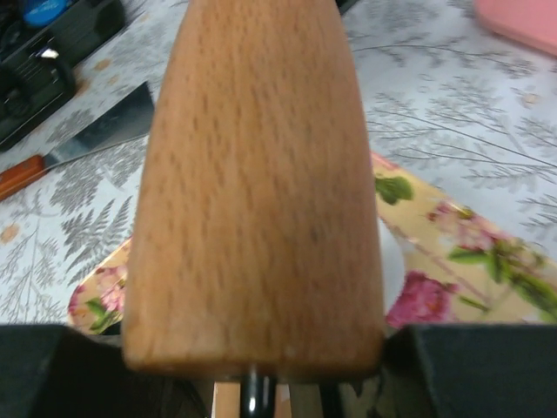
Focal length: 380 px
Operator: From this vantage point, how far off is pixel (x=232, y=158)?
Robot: 5.0 centimetres
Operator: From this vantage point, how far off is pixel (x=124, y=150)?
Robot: 33.6 centimetres
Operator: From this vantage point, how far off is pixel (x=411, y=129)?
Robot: 25.0 centimetres
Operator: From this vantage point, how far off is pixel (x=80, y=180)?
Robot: 33.3 centimetres
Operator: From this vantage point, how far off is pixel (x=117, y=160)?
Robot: 33.1 centimetres
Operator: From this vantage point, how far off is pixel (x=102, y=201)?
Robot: 30.9 centimetres
